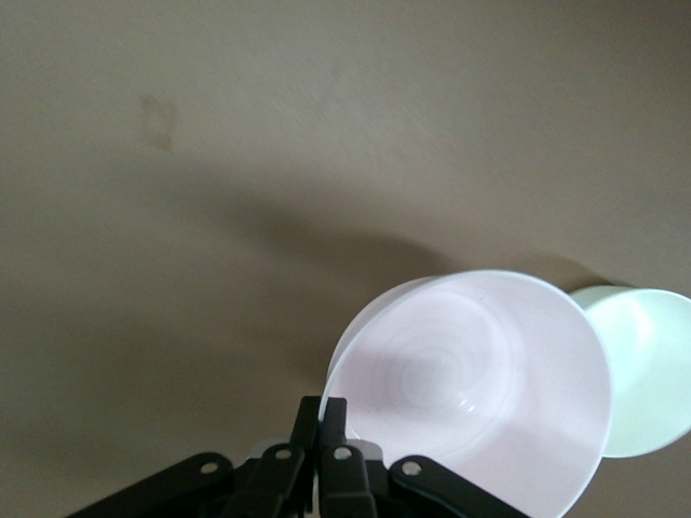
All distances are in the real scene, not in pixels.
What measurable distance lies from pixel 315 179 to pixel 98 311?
17.5 cm

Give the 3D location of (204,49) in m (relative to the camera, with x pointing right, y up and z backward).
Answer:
(-0.086, 0.128, -0.248)

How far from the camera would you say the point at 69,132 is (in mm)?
256

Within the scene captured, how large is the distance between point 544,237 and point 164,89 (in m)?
0.265

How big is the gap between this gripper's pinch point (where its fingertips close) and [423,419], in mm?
72

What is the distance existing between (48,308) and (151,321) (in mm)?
70

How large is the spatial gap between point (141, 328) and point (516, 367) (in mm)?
243

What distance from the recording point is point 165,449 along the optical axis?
31.7cm

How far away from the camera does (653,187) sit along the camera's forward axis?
0.930 feet

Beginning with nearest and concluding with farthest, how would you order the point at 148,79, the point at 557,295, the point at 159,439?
the point at 557,295, the point at 148,79, the point at 159,439

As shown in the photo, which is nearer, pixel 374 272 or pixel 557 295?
pixel 557 295

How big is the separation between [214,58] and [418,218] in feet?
0.528

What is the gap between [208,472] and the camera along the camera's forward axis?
0.350 feet

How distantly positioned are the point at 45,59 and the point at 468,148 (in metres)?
0.261

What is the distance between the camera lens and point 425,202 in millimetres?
279

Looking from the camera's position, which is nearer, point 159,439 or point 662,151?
point 662,151

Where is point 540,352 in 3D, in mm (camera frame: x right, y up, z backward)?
(87, -40, -190)

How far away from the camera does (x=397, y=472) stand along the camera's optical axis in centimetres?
10.7

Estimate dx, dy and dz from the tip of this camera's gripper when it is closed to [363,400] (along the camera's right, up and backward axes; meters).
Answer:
(0.018, -0.006, -0.044)

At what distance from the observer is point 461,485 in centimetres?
10.2

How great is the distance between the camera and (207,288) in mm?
286

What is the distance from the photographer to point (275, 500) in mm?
91

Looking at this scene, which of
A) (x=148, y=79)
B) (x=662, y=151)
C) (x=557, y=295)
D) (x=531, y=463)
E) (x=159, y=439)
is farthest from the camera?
(x=159, y=439)

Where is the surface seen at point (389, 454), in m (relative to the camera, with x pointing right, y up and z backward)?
(0.020, -0.094, -0.204)

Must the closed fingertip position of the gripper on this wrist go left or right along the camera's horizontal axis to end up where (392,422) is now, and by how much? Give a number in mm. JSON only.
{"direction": "right", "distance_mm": 32}

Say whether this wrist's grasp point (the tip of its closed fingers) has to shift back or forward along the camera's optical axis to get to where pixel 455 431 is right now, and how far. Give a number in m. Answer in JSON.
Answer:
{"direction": "forward", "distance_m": 0.047}

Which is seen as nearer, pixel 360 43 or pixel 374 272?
pixel 360 43
